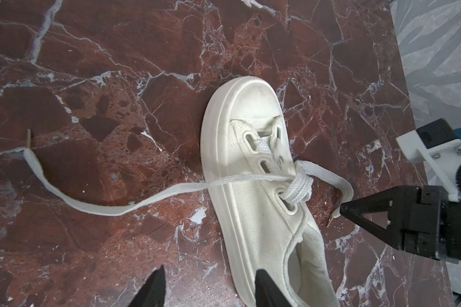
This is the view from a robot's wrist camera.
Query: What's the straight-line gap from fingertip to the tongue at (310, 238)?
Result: 130 millimeters.
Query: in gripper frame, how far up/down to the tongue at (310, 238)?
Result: 49 millimeters down.
